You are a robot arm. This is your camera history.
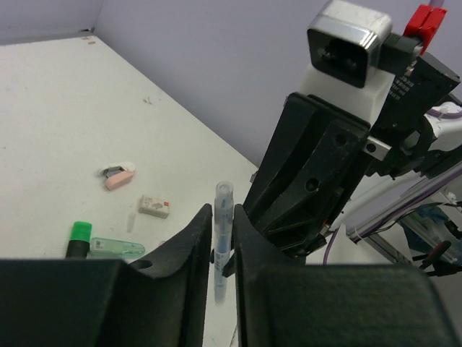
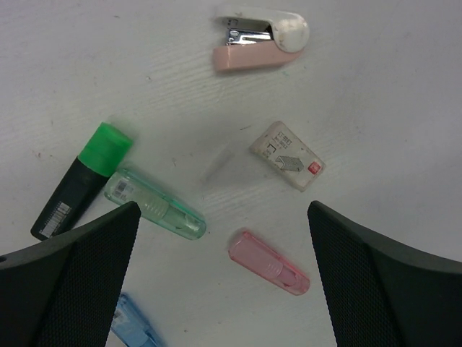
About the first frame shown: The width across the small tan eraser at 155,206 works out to 3.2 cm.
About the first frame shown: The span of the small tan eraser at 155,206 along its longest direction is 5.7 cm.
